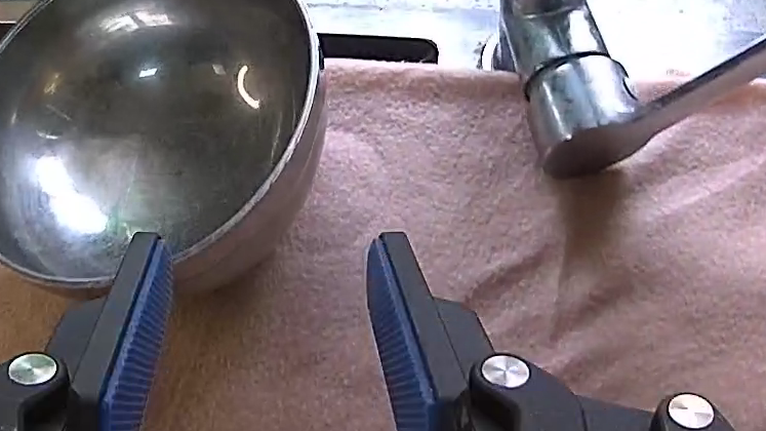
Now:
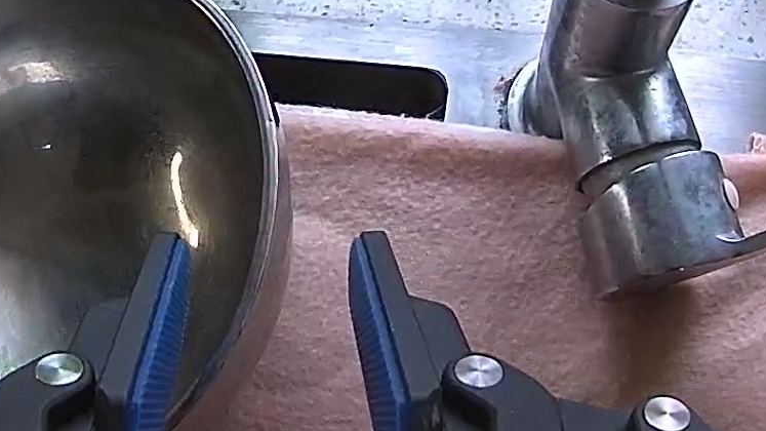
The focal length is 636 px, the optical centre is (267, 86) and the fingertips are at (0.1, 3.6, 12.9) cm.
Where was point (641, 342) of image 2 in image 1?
[583, 209]
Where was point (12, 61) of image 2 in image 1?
[113, 24]
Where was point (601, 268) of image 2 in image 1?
[545, 153]
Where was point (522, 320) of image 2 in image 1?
[492, 195]
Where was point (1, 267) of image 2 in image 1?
[115, 151]
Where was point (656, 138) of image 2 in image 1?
[574, 51]
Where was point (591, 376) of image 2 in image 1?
[546, 232]
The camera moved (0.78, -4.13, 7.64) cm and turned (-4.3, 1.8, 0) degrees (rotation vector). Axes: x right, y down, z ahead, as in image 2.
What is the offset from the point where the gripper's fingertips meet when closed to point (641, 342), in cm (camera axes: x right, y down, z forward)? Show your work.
Same point in image 1: (583, 209)
Lens distortion: too large to triangulate
Depth by eye ≈ 14.3 cm
Right of the camera ≈ 10.3 cm
Down from the camera ≈ 7.1 cm
From the fingertips = (right, down, depth) − fingertips = (10.3, 7.1, 14.3) − (0.1, 3.6, 12.9) = (10.2, 3.5, 1.4) cm
Would the fingertips close on that exact spot? no
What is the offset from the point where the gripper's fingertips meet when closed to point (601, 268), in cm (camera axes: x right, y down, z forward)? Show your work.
Same point in image 1: (545, 153)
Lens distortion: too large to triangulate
Depth by eye ≈ 13.9 cm
Right of the camera ≈ 8.4 cm
Down from the camera ≈ 4.6 cm
From the fingertips = (right, down, depth) − fingertips = (8.4, 4.6, 13.9) − (0.1, 3.6, 12.9) = (8.3, 1.0, 1.0) cm
Would the fingertips close on that exact spot? no
